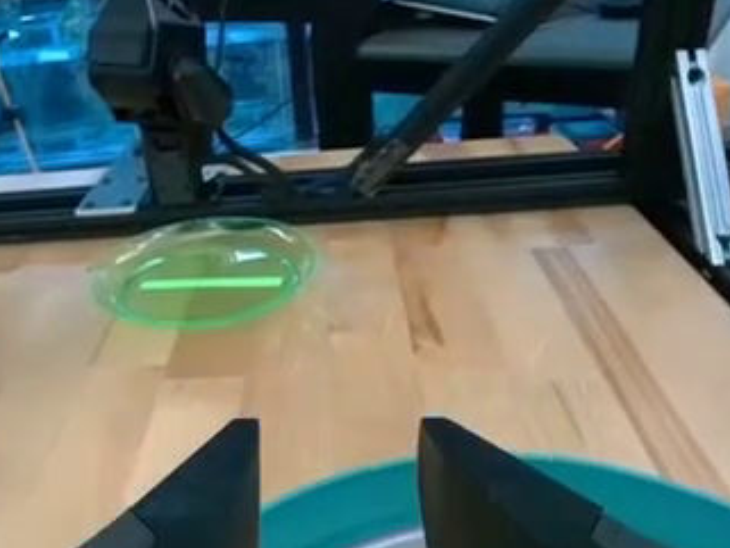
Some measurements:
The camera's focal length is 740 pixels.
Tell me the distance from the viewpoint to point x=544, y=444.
roughly 354 millimetres
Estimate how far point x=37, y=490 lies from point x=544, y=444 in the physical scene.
roughly 240 millimetres
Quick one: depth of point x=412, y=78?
roughly 863 millimetres
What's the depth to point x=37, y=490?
roughly 326 millimetres
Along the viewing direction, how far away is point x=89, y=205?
roughly 586 millimetres
